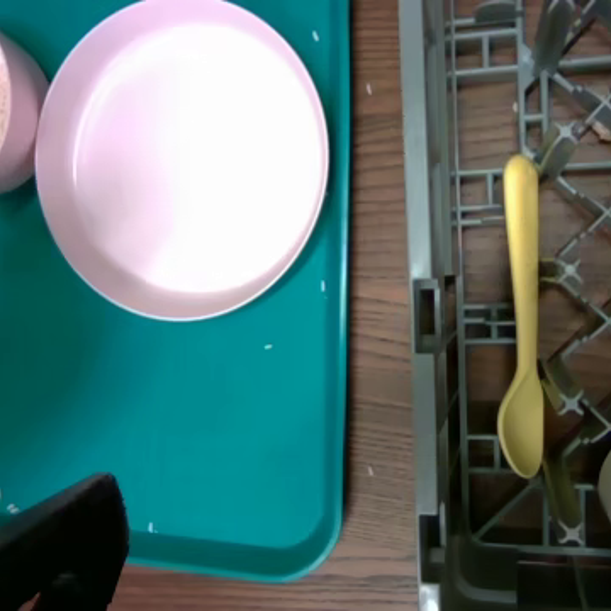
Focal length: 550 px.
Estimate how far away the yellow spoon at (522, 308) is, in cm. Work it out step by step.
Actual size ≈ 14.5 cm
Endpoints: (519, 474), (526, 158)
Size in the image = √((526 − 519)² + (474 − 158)²) = 316 px
Depth = focal length × actual size / size in the image = 550 × 14.5 / 316 = 25.2 cm
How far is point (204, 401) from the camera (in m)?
0.347
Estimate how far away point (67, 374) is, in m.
0.366
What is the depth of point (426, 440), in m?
0.217
